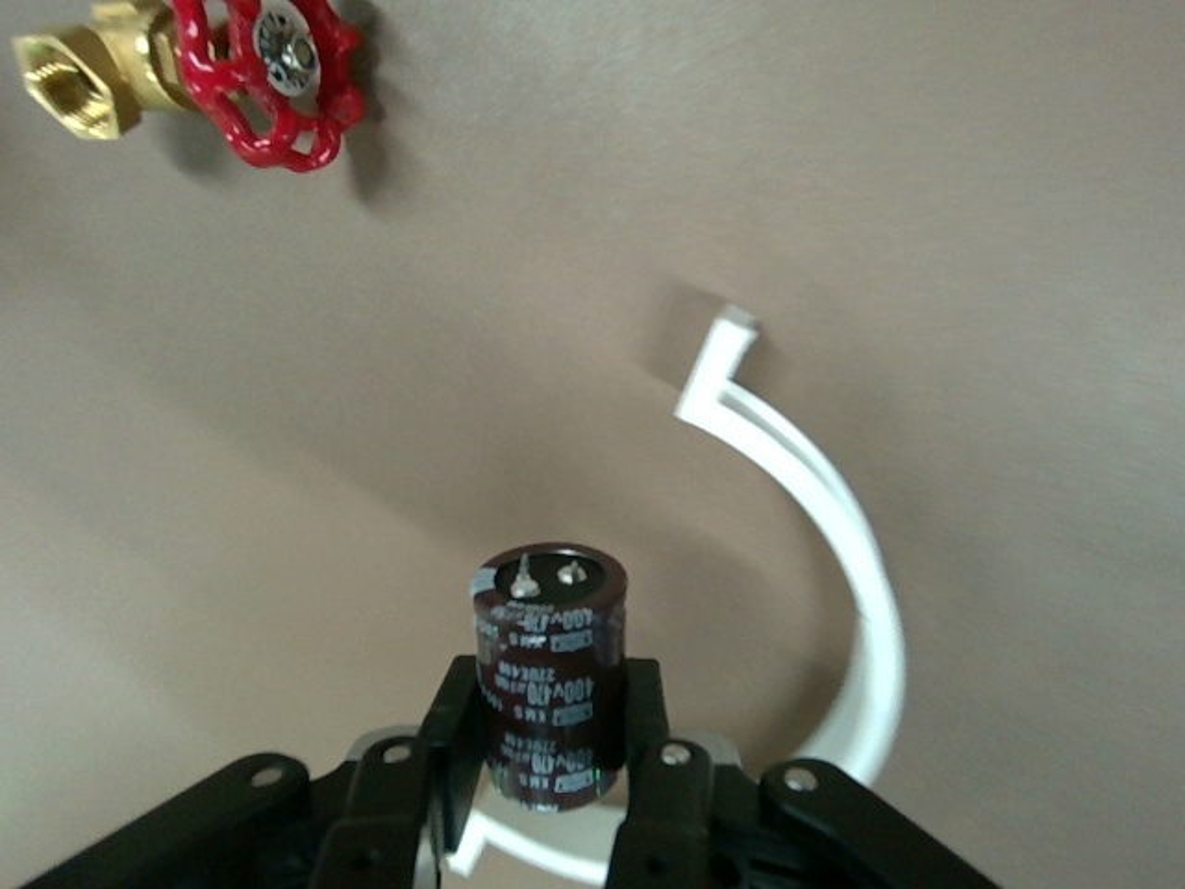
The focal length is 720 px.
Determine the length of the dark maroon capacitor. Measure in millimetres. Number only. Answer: 52
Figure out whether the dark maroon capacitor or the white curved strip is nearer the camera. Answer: dark maroon capacitor
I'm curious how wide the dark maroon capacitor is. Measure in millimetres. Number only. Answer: 28
